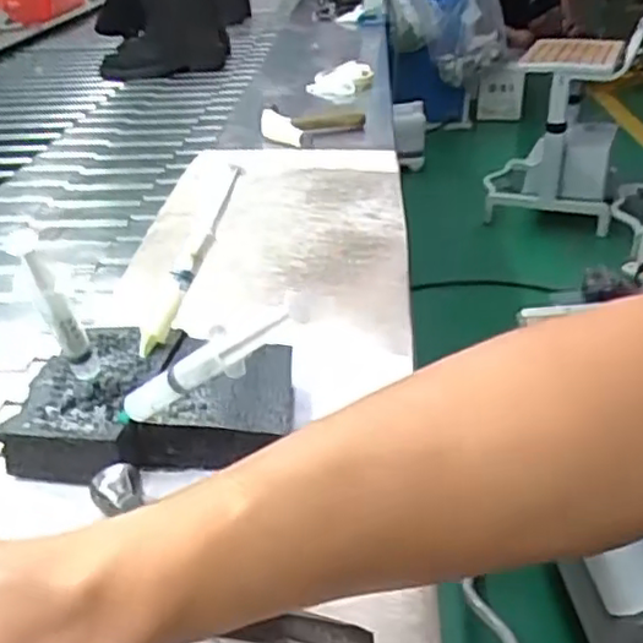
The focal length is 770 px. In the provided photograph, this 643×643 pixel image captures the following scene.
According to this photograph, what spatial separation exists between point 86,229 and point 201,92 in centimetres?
64.6

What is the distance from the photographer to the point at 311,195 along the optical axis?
32.28 inches

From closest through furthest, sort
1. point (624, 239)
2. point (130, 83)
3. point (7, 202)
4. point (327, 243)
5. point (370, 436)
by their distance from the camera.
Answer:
point (370, 436) < point (327, 243) < point (7, 202) < point (130, 83) < point (624, 239)

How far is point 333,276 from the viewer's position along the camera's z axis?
657 millimetres

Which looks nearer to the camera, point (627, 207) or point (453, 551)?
point (453, 551)

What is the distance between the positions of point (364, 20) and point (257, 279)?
1.423 metres

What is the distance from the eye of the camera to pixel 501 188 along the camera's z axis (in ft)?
8.825

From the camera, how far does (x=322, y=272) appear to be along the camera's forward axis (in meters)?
0.664

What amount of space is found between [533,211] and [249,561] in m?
2.380

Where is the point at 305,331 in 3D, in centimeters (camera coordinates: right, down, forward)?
(-1.2, 0.8, 59.3)

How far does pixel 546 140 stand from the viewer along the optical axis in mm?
2506

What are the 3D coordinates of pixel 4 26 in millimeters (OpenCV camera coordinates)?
(-866, -805, 2095)

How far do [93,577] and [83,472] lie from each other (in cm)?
21.3

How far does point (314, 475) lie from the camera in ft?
0.843

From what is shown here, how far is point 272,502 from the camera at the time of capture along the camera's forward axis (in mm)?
252

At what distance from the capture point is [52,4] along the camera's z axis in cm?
242.2

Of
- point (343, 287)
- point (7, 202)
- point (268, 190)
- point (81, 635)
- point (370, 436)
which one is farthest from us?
point (7, 202)

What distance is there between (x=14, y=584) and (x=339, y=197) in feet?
2.122

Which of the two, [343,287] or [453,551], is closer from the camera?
[453,551]

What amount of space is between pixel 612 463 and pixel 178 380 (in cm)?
21.7

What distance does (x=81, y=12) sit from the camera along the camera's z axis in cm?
253.3

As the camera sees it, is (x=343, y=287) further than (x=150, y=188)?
No

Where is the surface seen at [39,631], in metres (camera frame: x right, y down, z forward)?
(-0.079, 0.087, 0.210)
